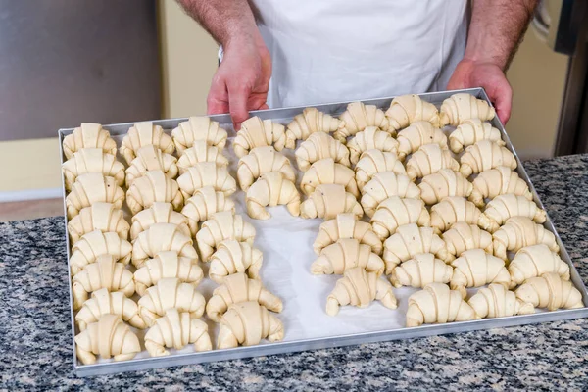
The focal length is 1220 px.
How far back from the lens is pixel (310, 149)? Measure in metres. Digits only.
1.907
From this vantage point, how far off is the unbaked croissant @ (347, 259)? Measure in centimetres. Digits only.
173.1
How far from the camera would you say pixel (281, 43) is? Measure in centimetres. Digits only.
226.8
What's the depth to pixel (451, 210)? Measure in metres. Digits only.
1.811
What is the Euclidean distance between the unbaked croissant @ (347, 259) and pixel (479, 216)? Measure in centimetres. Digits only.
22.7
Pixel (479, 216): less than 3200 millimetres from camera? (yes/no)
Yes.
